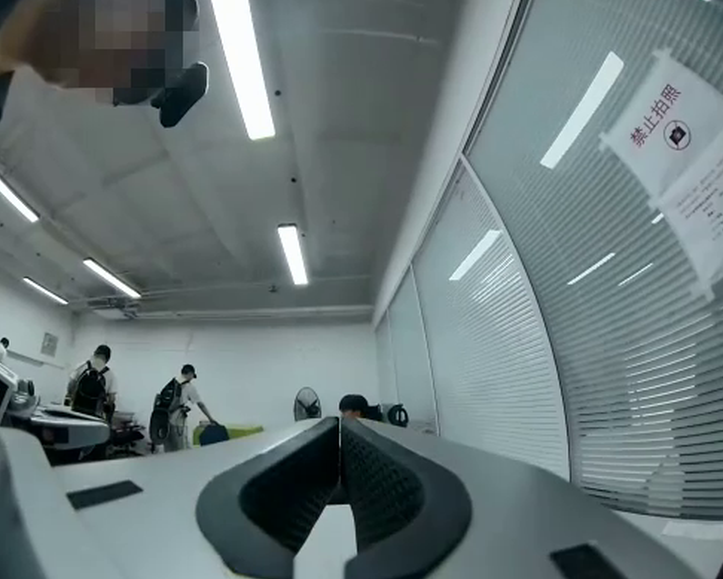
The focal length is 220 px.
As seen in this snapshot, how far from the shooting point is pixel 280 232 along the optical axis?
228.0 centimetres

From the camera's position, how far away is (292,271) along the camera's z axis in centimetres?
295.0

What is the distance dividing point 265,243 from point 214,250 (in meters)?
0.989

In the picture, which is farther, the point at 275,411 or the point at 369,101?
the point at 275,411

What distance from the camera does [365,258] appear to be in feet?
13.378

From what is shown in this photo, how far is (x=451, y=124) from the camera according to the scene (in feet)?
3.975

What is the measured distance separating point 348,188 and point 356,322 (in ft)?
8.196

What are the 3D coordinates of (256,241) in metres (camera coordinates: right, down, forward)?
(-1.763, -0.833, 3.573)

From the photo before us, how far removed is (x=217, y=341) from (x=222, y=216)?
8.080ft

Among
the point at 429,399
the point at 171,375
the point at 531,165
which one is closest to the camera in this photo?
the point at 531,165

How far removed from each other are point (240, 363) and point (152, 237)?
9.152 ft

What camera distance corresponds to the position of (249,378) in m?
3.629

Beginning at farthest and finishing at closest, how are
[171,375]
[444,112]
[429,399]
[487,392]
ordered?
1. [171,375]
2. [429,399]
3. [444,112]
4. [487,392]

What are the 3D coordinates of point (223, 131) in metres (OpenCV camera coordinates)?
(-1.442, -1.752, 1.947)

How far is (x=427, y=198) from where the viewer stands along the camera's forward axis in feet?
5.499

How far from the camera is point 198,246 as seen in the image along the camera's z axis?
340.3 centimetres

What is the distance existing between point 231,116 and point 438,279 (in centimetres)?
255.6

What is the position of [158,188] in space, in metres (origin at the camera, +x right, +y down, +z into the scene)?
(-2.694, -1.445, 2.260)

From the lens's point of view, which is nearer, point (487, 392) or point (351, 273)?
point (487, 392)

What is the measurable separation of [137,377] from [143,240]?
2.902m

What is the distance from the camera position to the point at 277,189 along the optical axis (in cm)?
277.2

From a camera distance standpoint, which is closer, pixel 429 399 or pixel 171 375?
pixel 429 399

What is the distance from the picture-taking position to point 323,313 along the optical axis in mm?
3928
